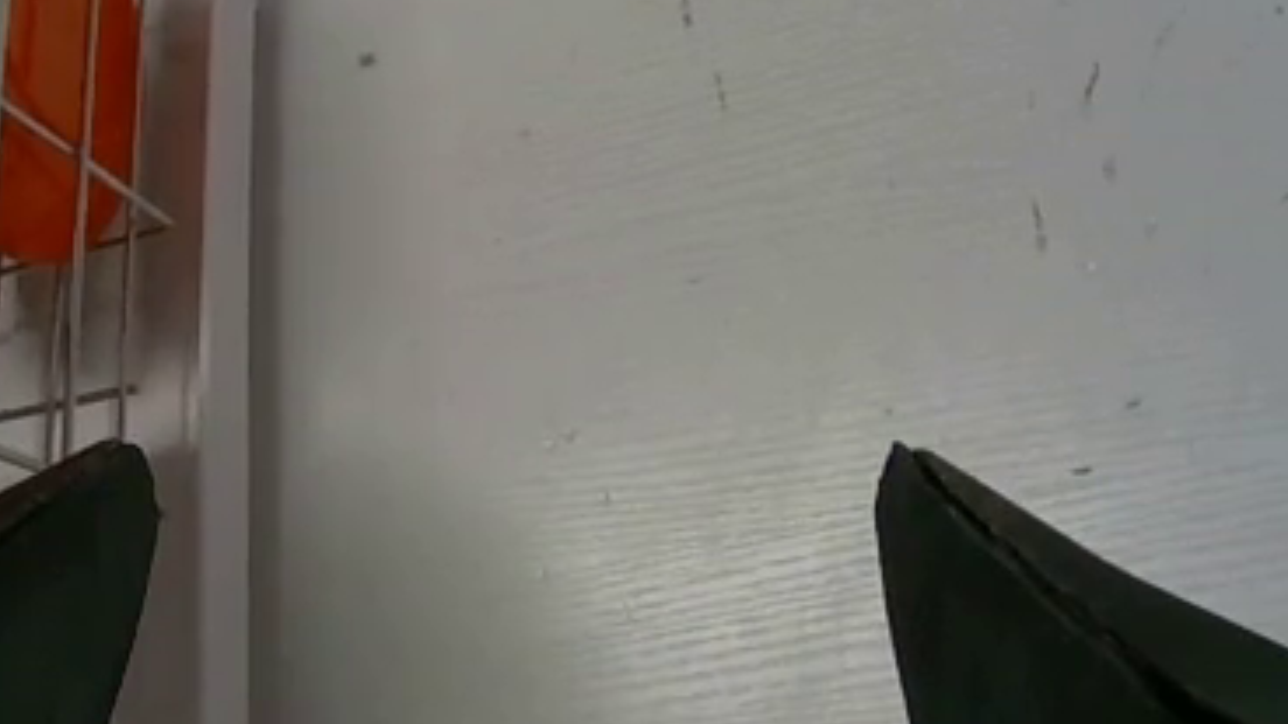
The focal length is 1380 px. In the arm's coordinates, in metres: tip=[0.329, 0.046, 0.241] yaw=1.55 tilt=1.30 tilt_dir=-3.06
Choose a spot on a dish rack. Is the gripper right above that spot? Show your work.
Dish rack: at (124, 341)
Spot straight below the gripper: (856, 718)
Offset right in the picture ≈ -0.222 m
Offset up in the picture ≈ 0.121 m
Picture right, in the arm's axes = (cos(yaw), sin(yaw)) = (cos(1.55), sin(1.55)) = (0.021, 1.000)
Picture up, in the arm's axes = (-sin(yaw), cos(yaw)) = (-1.000, 0.021)
Move = offset right × picture right + offset up × picture up = -0.222 × (0.021, 1.000) + 0.121 × (-1.000, 0.021) = (-0.126, -0.219) m
Goal = tip + move = (0.329, 0.046) + (-0.126, -0.219) = (0.203, -0.173) m
Length of the move = √((-0.126)² + (-0.219)²) = 0.253 m
Lined up (within 0.02 m)? 0.253 ≥ 0.02, so no
